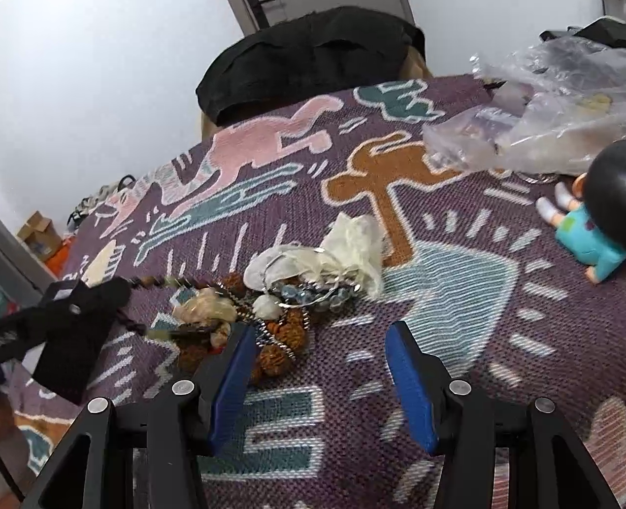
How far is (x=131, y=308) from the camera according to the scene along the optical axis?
0.274 meters

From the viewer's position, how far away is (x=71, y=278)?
0.389m

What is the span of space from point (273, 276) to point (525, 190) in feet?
0.686

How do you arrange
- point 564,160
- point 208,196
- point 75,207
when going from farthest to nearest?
point 75,207, point 208,196, point 564,160

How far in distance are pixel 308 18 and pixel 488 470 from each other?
74.6 cm

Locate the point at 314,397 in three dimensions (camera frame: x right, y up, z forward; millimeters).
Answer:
(1, -80, 158)

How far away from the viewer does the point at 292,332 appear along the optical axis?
0.571ft

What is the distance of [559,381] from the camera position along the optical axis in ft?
0.350

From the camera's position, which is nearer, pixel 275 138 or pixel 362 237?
pixel 362 237

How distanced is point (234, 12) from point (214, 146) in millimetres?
1293

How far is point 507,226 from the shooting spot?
187mm

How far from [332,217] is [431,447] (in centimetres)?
21.2

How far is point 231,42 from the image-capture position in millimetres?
1254

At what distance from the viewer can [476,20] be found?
2.417ft

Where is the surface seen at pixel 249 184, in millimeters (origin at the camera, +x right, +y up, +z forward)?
(-75, 84, 351)

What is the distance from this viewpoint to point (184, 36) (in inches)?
46.55

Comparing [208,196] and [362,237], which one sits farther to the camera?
[208,196]
